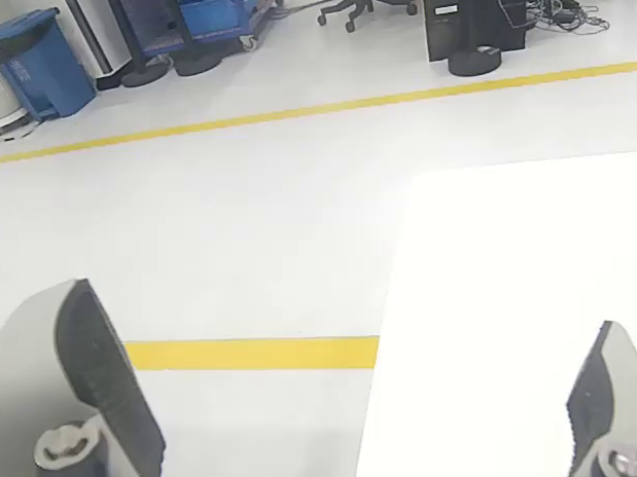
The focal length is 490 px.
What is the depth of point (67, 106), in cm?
297.5
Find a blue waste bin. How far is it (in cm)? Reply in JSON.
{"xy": [29, 47], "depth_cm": 272.1}
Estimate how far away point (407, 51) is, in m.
2.606
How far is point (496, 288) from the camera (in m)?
0.446
